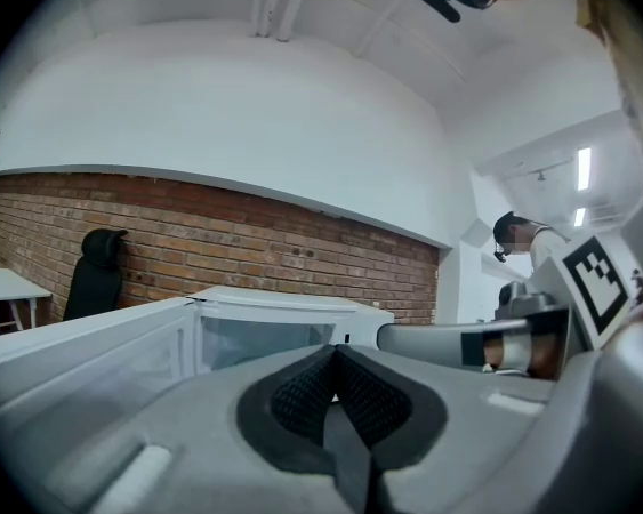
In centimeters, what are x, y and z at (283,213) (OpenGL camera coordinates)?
(-19.2, 22.3, -85.9)

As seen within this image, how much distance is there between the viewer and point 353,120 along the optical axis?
917 mm

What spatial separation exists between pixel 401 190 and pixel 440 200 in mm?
440

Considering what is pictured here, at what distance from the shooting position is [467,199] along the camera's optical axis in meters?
1.043

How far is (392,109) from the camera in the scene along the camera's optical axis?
108.0 centimetres

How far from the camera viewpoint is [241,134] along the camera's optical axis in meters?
0.684

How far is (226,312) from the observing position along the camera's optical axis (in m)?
0.297

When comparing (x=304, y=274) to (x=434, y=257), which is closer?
(x=304, y=274)

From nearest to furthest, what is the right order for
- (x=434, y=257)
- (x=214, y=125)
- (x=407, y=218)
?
(x=214, y=125), (x=407, y=218), (x=434, y=257)

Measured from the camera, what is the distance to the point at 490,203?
1.075 metres

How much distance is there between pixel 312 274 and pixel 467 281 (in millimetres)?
1188

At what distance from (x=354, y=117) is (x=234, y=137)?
0.739 m

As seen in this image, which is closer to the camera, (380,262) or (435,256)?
(380,262)

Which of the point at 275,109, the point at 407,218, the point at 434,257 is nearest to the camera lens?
the point at 275,109

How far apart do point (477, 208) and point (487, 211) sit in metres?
0.185

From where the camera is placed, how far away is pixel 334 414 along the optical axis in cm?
31.4

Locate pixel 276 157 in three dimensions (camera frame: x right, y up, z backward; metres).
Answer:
(-0.210, 0.461, -0.733)

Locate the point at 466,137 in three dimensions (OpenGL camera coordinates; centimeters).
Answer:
(130.9, 113.8, -110.0)

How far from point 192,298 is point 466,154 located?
199.0cm

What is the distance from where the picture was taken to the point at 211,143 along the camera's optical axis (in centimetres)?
63.6

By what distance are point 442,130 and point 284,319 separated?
217.7 centimetres

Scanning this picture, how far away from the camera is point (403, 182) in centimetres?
99.6

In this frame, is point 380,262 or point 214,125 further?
point 380,262
